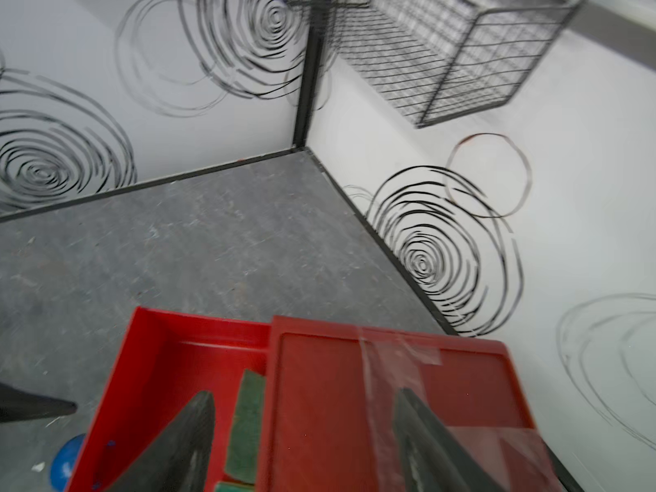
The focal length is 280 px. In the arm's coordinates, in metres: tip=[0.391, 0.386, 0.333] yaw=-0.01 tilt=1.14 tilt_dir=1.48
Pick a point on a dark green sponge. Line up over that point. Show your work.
Dark green sponge: at (250, 421)
Where the gripper would land: (278, 435)
Gap right in the picture ≈ -0.018 m
Gap up in the picture ≈ 0.013 m
Picture right, in the arm's axes = (cos(yaw), sin(yaw)) = (cos(-0.01), sin(-0.01)) = (1.000, -0.010)
Picture up, in the arm's axes = (-sin(yaw), cos(yaw)) = (0.010, 1.000)
Move = gap right * picture right + gap up * picture up = -0.018 * (1.000, -0.010) + 0.013 * (0.010, 1.000) = (-0.018, 0.013) m
Goal = tip + move = (0.391, 0.386) + (-0.018, 0.013) = (0.373, 0.399) m
Distance to move = sqrt((-0.018)^2 + 0.013^2) = 0.022 m
Lined up to begin with (within 0.02 m)? 0.022 >= 0.02, so no
